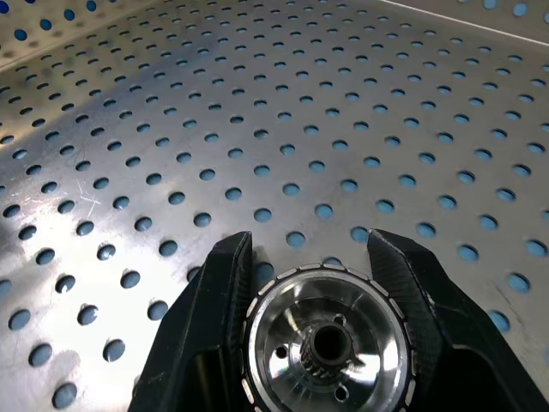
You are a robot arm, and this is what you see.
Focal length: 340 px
lens-to-surface at (x=456, y=146) distance = 13.3 cm
the surface at (x=402, y=102) ↔ the surface at (x=456, y=146) distance = 3.3 cm
the surface at (x=457, y=275) distance from viewpoint = 10.2 cm
the surface at (x=402, y=102) or the surface at (x=322, y=393) in front = The surface at (x=322, y=393)
